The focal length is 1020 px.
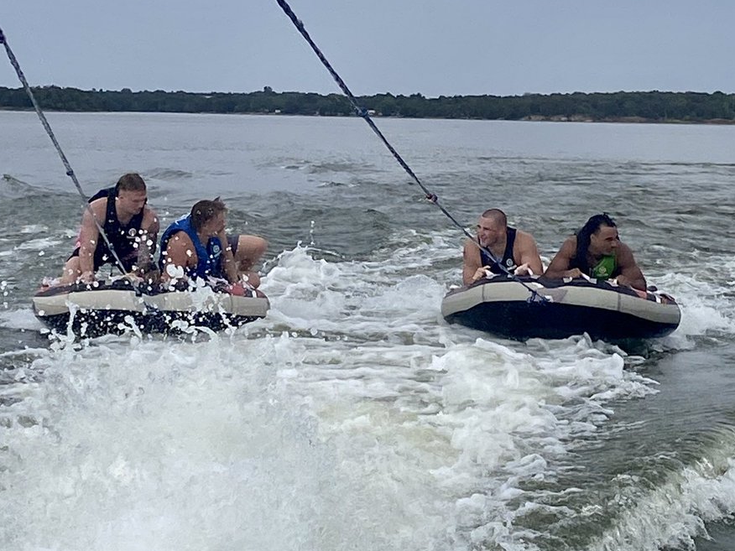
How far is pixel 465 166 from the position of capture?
29.8 m

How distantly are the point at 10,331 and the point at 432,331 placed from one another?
3758mm

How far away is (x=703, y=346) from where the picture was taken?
922 centimetres

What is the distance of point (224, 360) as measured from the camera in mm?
6091

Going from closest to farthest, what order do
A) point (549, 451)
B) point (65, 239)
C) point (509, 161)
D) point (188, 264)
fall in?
point (549, 451) → point (188, 264) → point (65, 239) → point (509, 161)

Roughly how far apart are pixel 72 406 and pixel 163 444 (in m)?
0.88

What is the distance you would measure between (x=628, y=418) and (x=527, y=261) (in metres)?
2.93

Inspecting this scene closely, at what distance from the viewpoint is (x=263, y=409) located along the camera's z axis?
549cm

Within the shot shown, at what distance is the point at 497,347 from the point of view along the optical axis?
8.64m

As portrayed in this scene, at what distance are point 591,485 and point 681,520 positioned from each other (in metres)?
0.51

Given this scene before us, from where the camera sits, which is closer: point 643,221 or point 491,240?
point 491,240

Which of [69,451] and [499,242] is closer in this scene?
[69,451]

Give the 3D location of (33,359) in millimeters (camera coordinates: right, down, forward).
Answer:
(-2608, 657, 7877)

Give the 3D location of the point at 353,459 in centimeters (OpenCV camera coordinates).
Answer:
(-8, 99, 553)

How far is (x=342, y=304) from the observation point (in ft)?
34.2

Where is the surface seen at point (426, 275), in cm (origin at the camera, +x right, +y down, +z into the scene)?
(72, 0, 1251)

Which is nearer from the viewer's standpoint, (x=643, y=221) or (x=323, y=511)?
(x=323, y=511)

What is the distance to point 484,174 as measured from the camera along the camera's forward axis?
86.7 ft

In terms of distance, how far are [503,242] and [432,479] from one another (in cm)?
448

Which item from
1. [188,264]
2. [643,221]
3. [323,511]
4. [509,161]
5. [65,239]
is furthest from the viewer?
[509,161]

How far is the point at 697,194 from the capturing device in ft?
71.8

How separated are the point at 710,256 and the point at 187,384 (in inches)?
404

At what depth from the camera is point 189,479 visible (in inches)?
181
